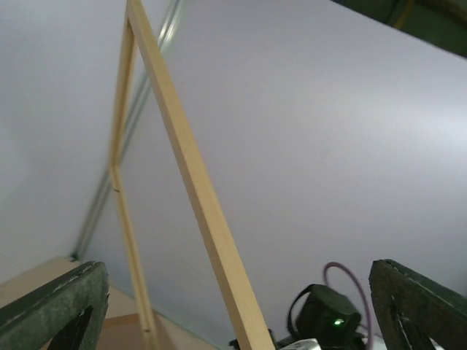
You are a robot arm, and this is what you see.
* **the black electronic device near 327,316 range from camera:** 0.35 m
